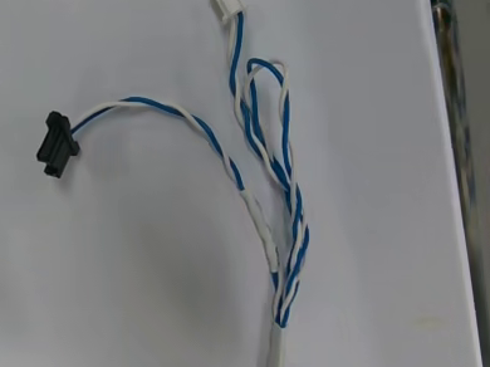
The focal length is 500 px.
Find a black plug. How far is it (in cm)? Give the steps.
Position in the image: (58, 143)
Edge pixels: (52, 175), (67, 119)
Size in the image = sqrt((67 - 52)^2 + (175 - 119)^2) = 58 px
Real size ≈ 1.3 cm
Distance from the camera = focal length * real size / size in the image = 500 * 1.3 / 58 = 11.2 cm
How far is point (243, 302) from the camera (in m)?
0.13
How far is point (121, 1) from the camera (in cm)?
10.7
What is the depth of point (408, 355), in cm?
13.3
